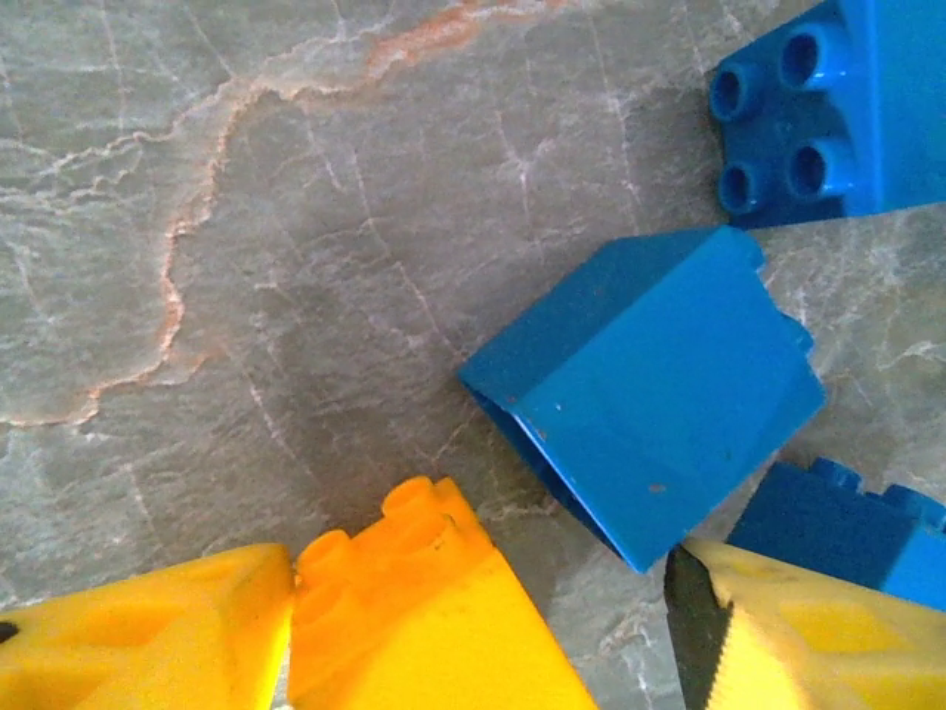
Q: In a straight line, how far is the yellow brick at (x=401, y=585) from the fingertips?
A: around 24 millimetres
